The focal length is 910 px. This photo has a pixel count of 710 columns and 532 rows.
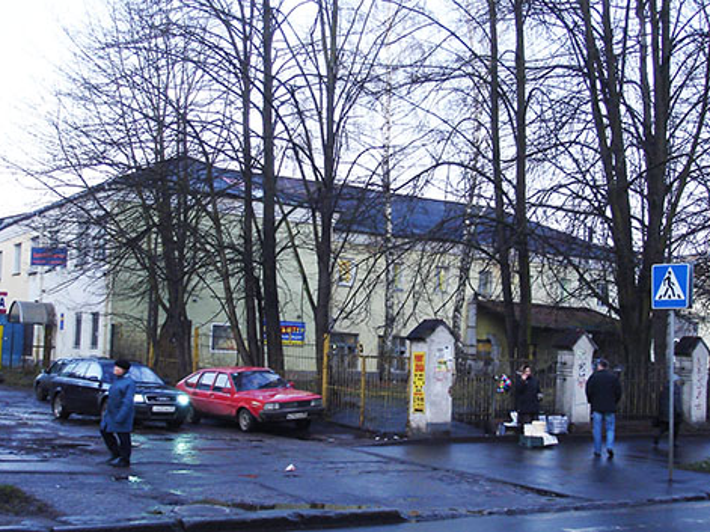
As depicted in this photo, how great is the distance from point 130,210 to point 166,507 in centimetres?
1468

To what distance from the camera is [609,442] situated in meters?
16.2

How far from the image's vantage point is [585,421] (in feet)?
66.9

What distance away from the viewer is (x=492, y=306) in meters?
44.0

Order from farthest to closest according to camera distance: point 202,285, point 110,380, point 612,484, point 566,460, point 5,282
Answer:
point 5,282 > point 202,285 > point 110,380 > point 566,460 > point 612,484

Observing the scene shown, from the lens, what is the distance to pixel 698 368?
22.6 m

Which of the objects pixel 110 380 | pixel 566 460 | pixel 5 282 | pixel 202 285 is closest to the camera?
pixel 566 460

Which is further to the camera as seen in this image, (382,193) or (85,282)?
(85,282)

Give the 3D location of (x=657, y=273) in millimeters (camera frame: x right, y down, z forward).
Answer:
(4606, 114, 13840)

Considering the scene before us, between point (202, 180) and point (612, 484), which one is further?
point (202, 180)

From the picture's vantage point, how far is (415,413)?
1873cm

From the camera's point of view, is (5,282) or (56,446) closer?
(56,446)

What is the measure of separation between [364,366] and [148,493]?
990 centimetres

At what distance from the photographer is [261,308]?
26.0 metres

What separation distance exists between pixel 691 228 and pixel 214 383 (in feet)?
40.2

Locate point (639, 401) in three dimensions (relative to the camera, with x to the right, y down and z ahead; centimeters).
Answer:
(678, 323, 2166)

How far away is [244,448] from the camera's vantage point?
16.5 m

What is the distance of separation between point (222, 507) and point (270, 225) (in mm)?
14859

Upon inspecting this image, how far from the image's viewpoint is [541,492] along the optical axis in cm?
1250

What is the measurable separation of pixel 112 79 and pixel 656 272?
15.3 m

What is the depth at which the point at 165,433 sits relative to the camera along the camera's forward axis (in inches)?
754

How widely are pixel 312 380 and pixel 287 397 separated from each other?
2917mm

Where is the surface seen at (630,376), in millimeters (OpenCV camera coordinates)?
(6555, 2615, 21622)
